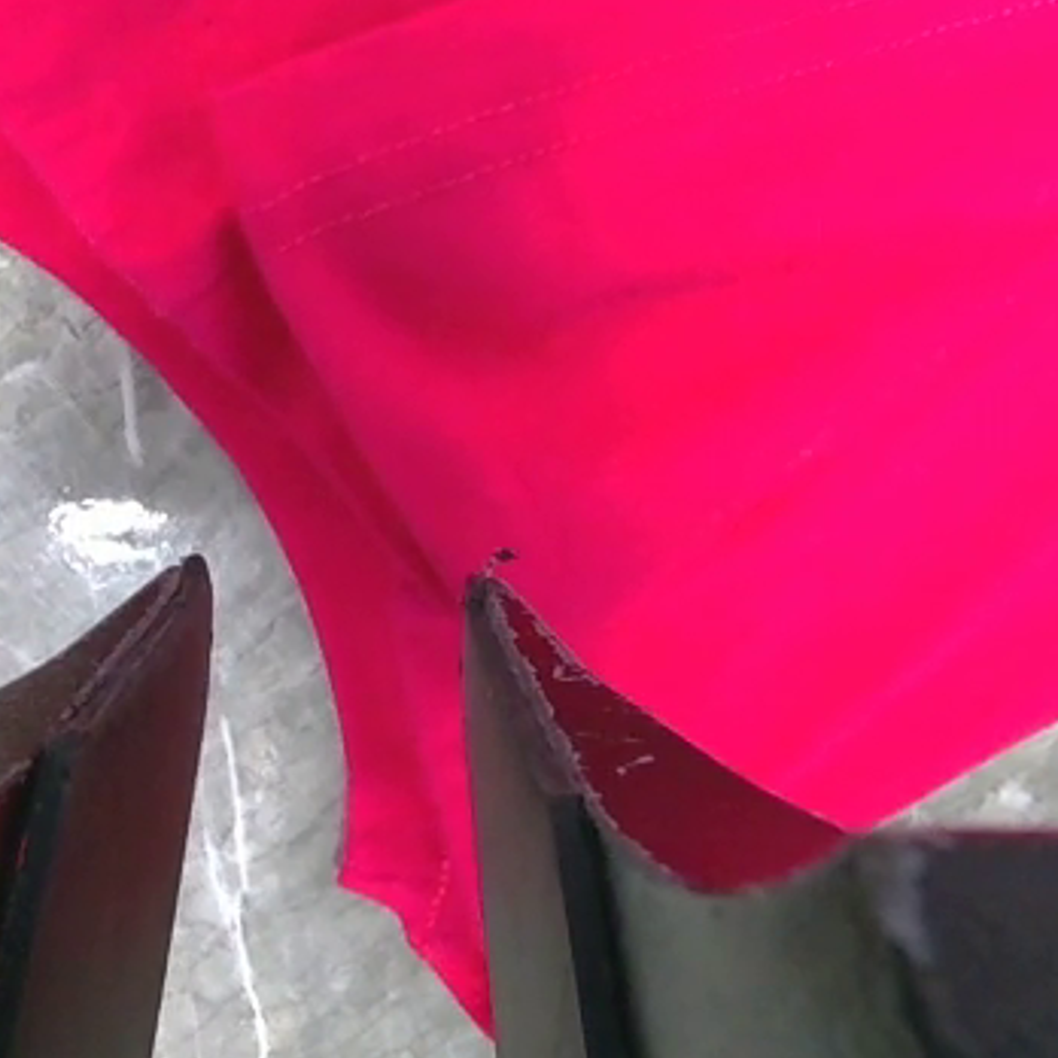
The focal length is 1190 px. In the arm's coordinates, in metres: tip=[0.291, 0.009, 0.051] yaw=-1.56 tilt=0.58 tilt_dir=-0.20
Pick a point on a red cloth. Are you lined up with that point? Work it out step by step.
Red cloth: pixel (746, 177)
Going straight down, the gripper lands at: (314, 498)
Gap right in the picture ≈ 0.061 m
Gap up in the picture ≈ 0.049 m
Picture right, in the arm's axes = (cos(yaw), sin(yaw)) = (cos(-1.56), sin(-1.56)) = (0.011, -1.000)
Picture up, in the arm's axes = (-sin(yaw), cos(yaw)) = (1.000, 0.011)
Move = gap right × picture right + gap up × picture up = 0.061 × (0.011, -1.000) + 0.049 × (1.000, 0.011) = (0.050, -0.060) m
New position = tip + move = (0.291, 0.009) + (0.050, -0.060) = (0.341, -0.051) m
Length of the move = √(0.050² + (-0.060)²) = 0.078 m
Lined up (within 0.02 m)? 0.078 ≥ 0.02, so no
